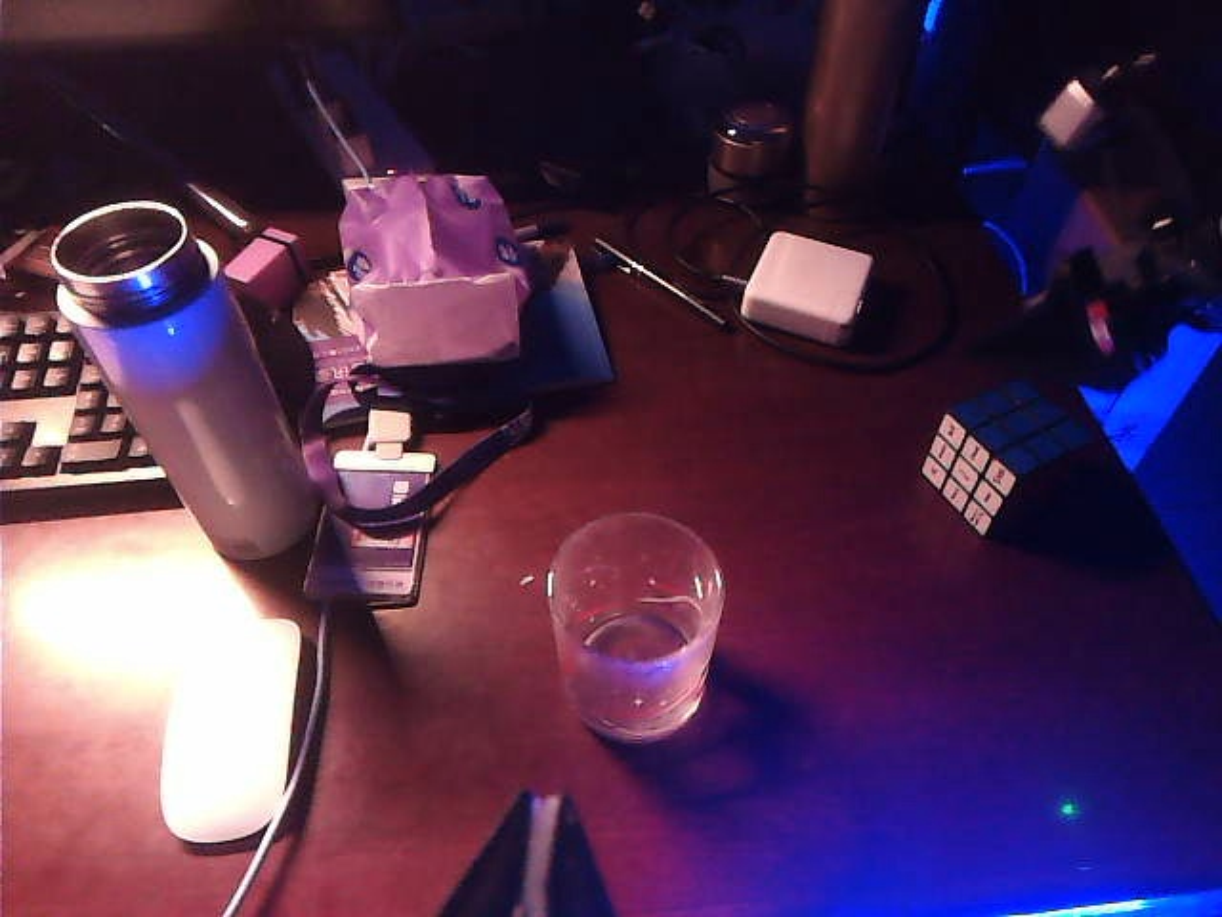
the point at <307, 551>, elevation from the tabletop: 0.0 centimeters
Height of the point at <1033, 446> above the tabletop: 6.0 centimeters
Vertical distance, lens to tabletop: 42.7 centimeters
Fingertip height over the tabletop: 32.9 centimeters
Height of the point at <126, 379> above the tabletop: 14.6 centimeters
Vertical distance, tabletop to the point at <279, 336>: 2.9 centimeters
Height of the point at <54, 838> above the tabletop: 0.0 centimeters
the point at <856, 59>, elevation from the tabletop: 12.5 centimeters
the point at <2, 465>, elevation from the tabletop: 2.0 centimeters
